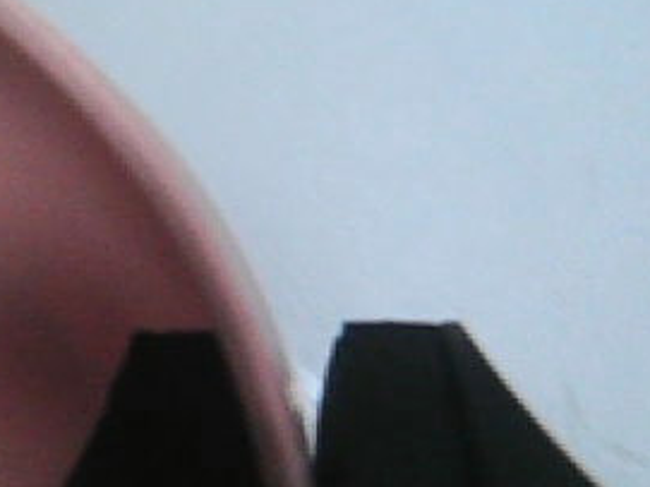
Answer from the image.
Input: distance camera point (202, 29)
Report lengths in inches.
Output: About 18 in.
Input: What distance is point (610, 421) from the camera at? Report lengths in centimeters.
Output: The depth is 38 cm.
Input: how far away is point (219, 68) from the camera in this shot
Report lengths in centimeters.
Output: It's 45 cm away.
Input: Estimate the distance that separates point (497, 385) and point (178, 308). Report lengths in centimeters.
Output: Best guess: 5 cm.
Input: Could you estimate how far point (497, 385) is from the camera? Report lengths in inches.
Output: It's roughly 4 in from the lens.
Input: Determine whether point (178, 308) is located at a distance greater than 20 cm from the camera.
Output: No
